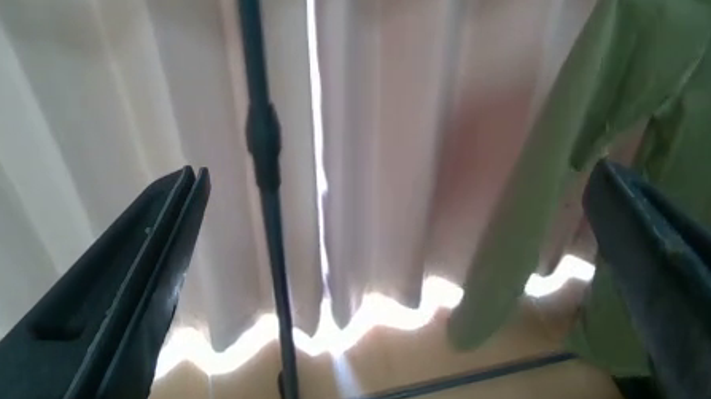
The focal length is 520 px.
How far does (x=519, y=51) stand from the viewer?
80.4cm

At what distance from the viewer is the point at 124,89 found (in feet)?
2.387

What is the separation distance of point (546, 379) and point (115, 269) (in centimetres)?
115.8

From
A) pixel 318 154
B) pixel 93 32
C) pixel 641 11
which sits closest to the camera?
pixel 641 11

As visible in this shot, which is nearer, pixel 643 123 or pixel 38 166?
pixel 643 123

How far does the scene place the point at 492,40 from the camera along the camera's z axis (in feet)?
2.562

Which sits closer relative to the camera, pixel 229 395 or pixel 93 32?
pixel 93 32

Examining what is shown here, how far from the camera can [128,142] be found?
78.5cm

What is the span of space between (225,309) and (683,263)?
1049mm

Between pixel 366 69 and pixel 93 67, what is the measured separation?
14.73 inches

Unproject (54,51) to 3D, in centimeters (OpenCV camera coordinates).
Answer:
(-38.6, -19.0, 66.7)

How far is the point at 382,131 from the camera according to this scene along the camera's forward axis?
0.853m

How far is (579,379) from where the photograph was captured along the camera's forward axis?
1115 mm

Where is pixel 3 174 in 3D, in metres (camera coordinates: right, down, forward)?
(-0.521, -0.038, 0.768)

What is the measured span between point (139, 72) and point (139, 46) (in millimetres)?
37

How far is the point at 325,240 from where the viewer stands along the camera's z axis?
992 millimetres

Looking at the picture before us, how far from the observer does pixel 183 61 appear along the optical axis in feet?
2.325

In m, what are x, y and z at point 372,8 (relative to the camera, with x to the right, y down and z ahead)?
(0.024, -0.259, 0.707)

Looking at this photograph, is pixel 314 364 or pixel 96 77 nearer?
pixel 96 77

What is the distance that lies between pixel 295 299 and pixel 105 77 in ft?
1.893

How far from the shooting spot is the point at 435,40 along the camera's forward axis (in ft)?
2.477

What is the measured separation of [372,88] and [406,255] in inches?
15.78

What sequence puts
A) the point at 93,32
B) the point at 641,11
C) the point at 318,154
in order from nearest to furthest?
1. the point at 641,11
2. the point at 93,32
3. the point at 318,154
